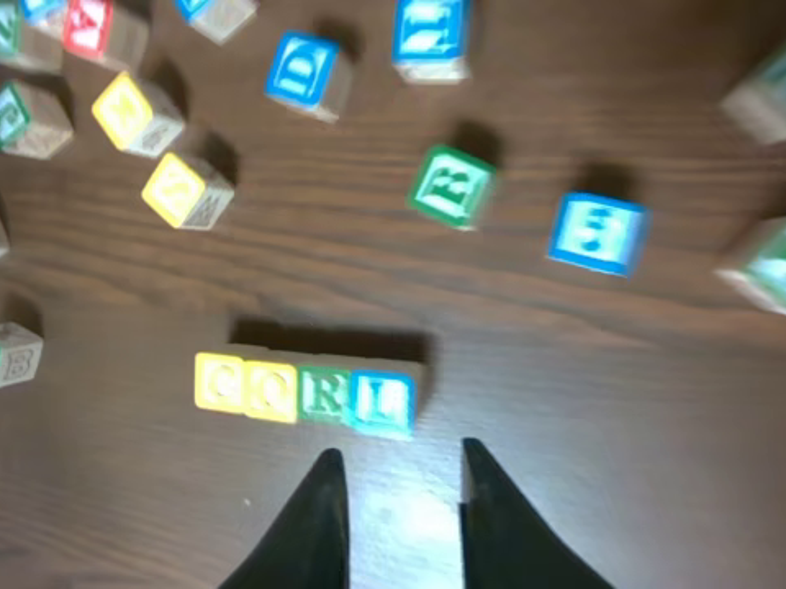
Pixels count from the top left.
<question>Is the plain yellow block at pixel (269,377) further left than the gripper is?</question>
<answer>yes</answer>
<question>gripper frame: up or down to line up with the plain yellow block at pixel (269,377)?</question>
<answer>down</answer>
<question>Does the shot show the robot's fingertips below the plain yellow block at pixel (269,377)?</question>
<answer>yes</answer>
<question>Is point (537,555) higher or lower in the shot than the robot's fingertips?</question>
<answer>lower</answer>
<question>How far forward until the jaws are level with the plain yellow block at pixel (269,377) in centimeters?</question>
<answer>16.0 centimetres</answer>
